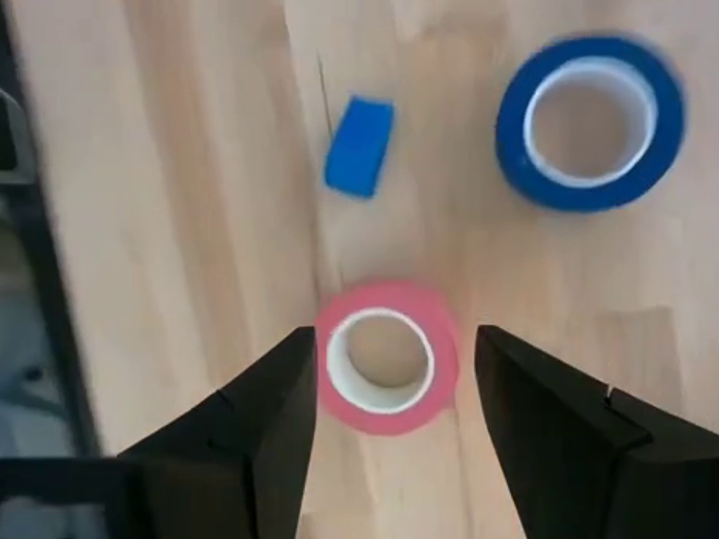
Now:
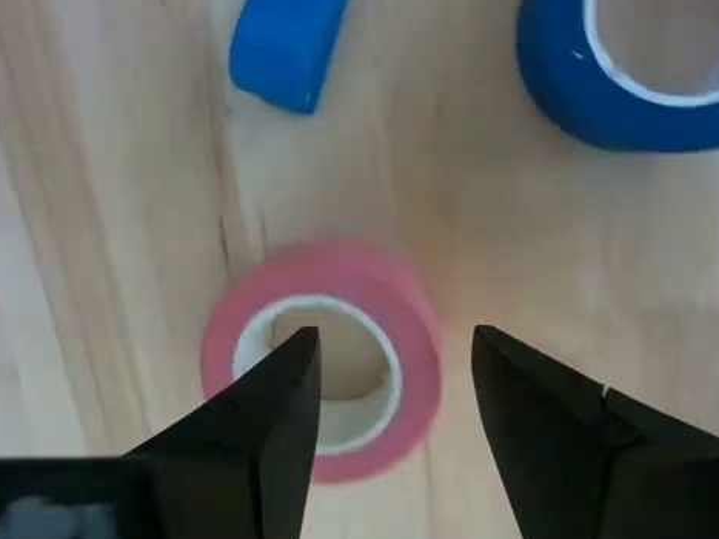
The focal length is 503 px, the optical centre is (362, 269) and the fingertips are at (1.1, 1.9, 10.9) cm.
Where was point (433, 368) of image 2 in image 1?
[454, 356]
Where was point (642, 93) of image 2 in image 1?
[562, 179]
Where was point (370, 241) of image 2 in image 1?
[410, 275]
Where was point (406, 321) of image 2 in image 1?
[436, 325]
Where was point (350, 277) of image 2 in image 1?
[398, 296]
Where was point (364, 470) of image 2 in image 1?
[410, 426]
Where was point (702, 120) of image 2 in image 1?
[600, 193]
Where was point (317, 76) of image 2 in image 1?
[375, 174]
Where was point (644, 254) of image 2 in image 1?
[590, 277]
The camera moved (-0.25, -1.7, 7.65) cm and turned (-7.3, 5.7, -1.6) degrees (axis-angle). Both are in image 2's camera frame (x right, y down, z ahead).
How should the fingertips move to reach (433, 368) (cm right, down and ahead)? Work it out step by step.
Same point in image 1: (454, 356)
Lens distortion: small
With the camera's turn undone = (454, 356) rotated by (7.3, -5.7, 1.6) degrees = (401, 292)
Parallax in y = 292 - 368 = -76 px
Pixels from centre = 292 - 269 = 23 px
Depth = (focal length * move down - pixels from centre * move ahead) / parallax = (503 * (-1.7) - 23 * 7.65) / (-76) = (-855.1 - 175.95) / (-76) = -1031.05 / (-76) = 13.6 cm
Right of the camera = (x - centre x) * depth / focal length = (433 - 362) * 13.6 / 503 = 1.9 cm
Down from the camera = (y - centre y) * depth / focal length = (368 - 269) * 13.6 / 503 = 2.7 cm
From the fingertips = (right, down, depth) - fingertips = (1.9, 2.7, 13.6) - (1.1, 1.9, 10.9) = (0.8, 0.8, 2.7) cm
Between the fingers? no
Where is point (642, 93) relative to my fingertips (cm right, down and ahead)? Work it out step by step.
Same point in image 1: (562, 179)
Lens distortion: small
With the camera's turn undone = (562, 179) rotated by (7.3, -5.7, 1.6) degrees = (514, 120)
Parallax in x = 514 - 642 = -128 px
Pixels from centre = 514 - 362 = 152 px
Depth = (focal length * move right - pixels from centre * move ahead) / parallax = (503 * (-0.25) - 152 * 7.65) / (-128) = (-125.75 - 1162.8) / (-128) = -1288.55 / (-128) = 10.1 cm
Right of the camera = (x - centre x) * depth / focal length = (642 - 362) * 10.1 / 503 = 5.6 cm
Down from the camera = (y - centre y) * depth / focal length = (93 - 269) * 10.1 / 503 = -3.5 cm
From the fingertips = (right, down, depth) - fingertips = (5.6, -3.5, 10.1) - (1.1, 1.9, 10.9) = (4.5, -5.4, -0.8) cm
Between the fingers? no
